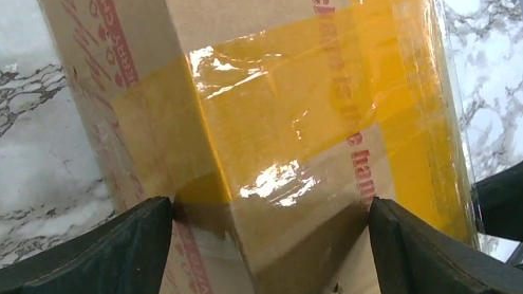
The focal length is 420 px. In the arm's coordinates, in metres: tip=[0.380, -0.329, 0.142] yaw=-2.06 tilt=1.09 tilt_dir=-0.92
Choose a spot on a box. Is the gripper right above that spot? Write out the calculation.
Box: pixel (248, 41)
Where the gripper would land: (270, 207)
Offset right in the picture ≈ -0.023 m
Offset up in the picture ≈ 0.051 m
Picture right, in the arm's axes = (cos(yaw), sin(yaw)) = (cos(-2.06), sin(-2.06)) = (-0.470, -0.883)
Picture up, in the arm's axes = (-sin(yaw), cos(yaw)) = (0.883, -0.470)
Move = offset right × picture right + offset up × picture up = -0.023 × (-0.470, -0.883) + 0.051 × (0.883, -0.470) = (0.056, -0.004) m
New position = tip + move = (0.380, -0.329) + (0.056, -0.004) = (0.436, -0.333) m
Distance to move = √(0.056² + (-0.004)²) = 0.056 m
Lined up (within 0.02 m)? 0.056 ≥ 0.02, so no
